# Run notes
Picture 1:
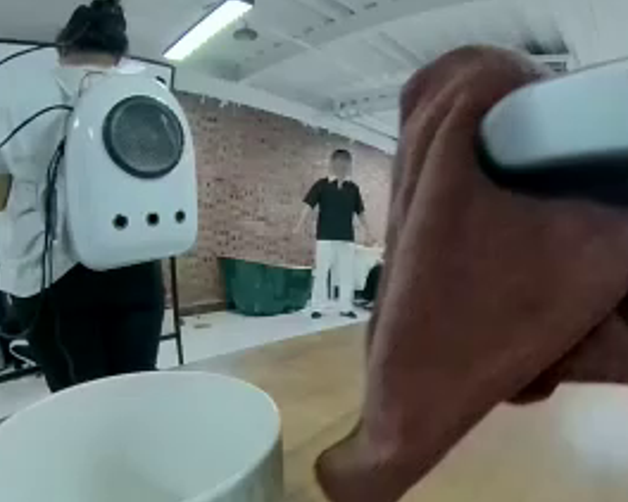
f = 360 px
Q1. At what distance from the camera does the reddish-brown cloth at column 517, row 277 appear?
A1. 9 cm

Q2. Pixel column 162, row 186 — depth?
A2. 84 cm

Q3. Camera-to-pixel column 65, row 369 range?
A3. 87 cm

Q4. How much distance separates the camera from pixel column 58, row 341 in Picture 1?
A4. 86 cm

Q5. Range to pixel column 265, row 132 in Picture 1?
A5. 426 cm

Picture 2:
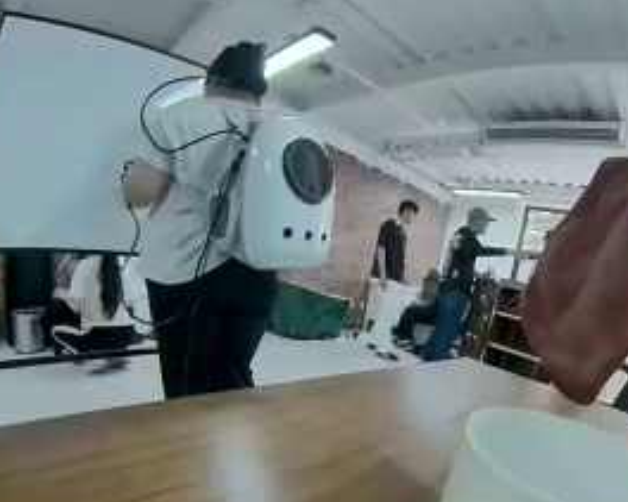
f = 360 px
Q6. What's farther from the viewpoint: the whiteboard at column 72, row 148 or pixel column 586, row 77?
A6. Pixel column 586, row 77

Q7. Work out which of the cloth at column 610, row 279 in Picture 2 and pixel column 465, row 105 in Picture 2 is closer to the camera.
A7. The cloth at column 610, row 279 in Picture 2

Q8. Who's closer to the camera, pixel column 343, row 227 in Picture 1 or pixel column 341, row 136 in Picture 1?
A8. Pixel column 343, row 227 in Picture 1

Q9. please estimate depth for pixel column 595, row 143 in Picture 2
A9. 278 cm

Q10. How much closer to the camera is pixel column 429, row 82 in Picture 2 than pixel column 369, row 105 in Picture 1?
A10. 135 cm

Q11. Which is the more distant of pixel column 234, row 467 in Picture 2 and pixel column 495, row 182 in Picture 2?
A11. Pixel column 495, row 182 in Picture 2

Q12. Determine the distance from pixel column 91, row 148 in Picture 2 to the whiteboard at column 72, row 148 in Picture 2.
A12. 7 cm

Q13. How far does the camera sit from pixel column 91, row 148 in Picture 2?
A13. 139 cm

